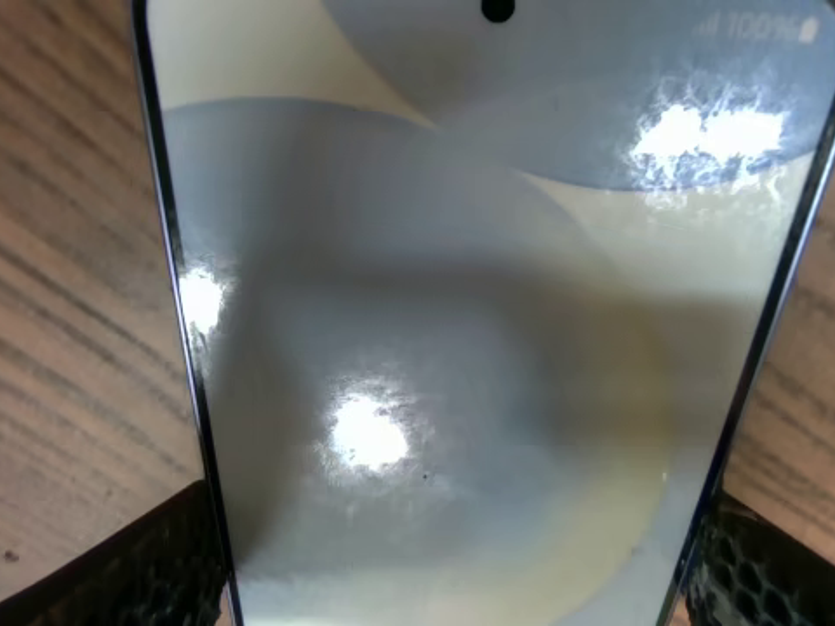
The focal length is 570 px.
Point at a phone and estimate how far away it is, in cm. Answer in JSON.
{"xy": [489, 185], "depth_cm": 6.7}
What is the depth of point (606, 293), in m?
0.073
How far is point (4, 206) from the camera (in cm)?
7.5
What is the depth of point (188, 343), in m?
0.083
